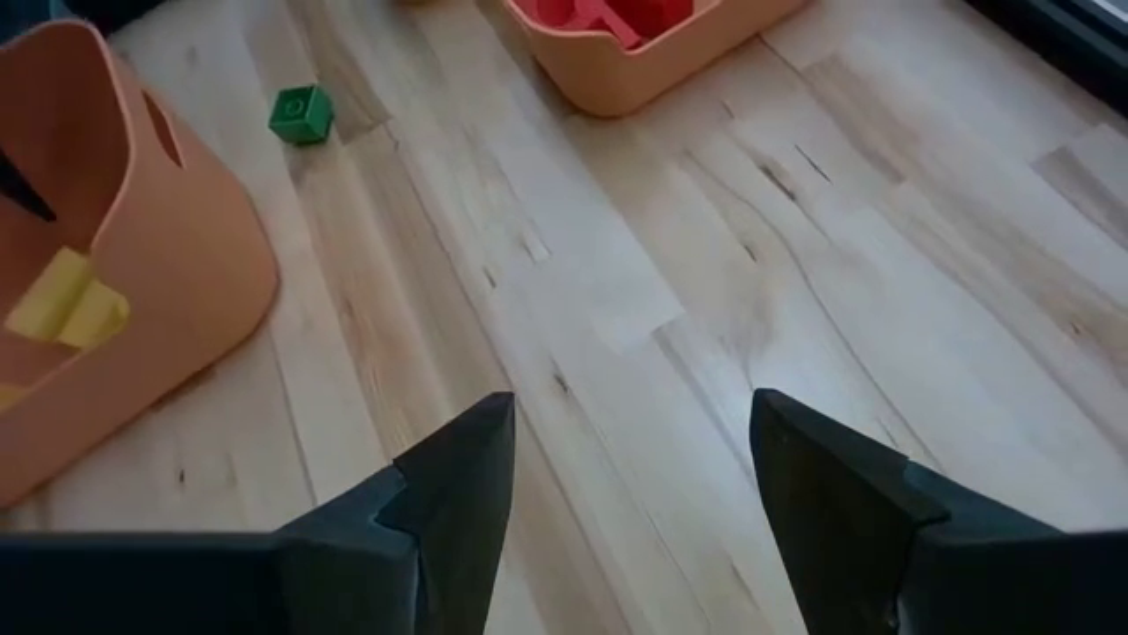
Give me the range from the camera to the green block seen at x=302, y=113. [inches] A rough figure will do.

15 inches.

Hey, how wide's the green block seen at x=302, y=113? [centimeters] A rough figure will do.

About 4 centimeters, judging by the image.

